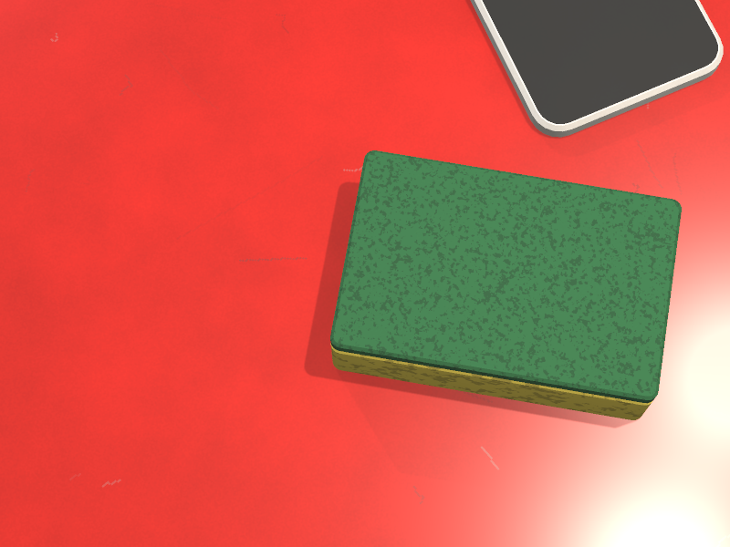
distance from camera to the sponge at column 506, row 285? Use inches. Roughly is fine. 20
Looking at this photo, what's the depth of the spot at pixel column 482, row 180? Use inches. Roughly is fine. 20
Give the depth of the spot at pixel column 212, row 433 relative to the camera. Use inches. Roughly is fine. 20
